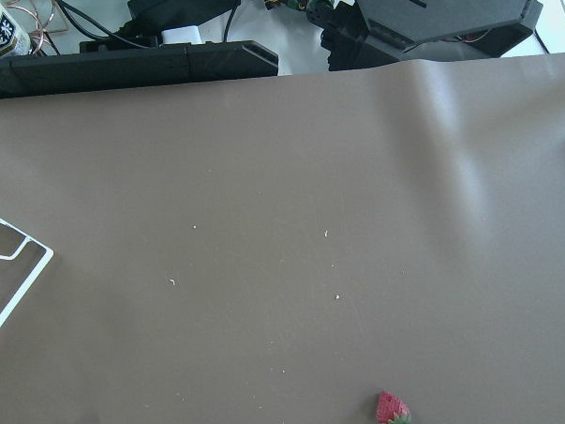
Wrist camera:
Depth to point (39, 43), please. Tell me briefly.
The camera is 512 mm from point (39, 43).
How far is point (98, 93) from me, looking through this camera? Tell me briefly.
Looks like 509 mm.
I'm trying to tell which is farther from the camera, point (52, 187) or point (562, 105). Tell me briefly.
Point (562, 105) is deeper.
Is point (512, 46) nearer than 500 mm to the camera or not? Yes or no?
No.
